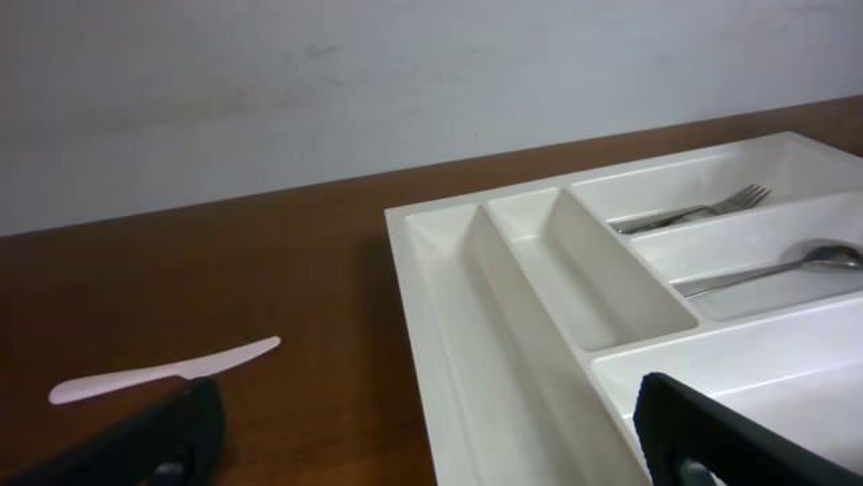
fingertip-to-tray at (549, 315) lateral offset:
right: 7 cm
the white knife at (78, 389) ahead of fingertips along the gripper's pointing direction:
18 cm
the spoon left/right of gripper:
right
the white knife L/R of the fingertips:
left
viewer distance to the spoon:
35 cm
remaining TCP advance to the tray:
16 cm
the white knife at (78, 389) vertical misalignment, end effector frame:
down: 18 cm
